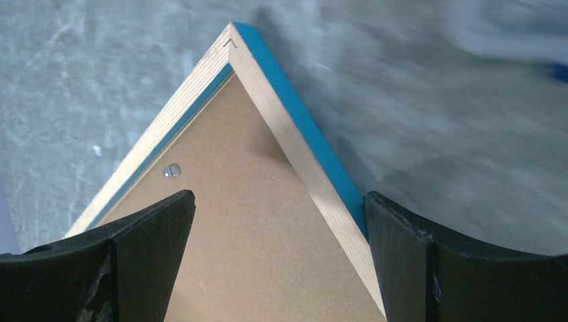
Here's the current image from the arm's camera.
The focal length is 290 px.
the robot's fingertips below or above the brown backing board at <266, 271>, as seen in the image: above
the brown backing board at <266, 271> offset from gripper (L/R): left: 1.0 centimeters
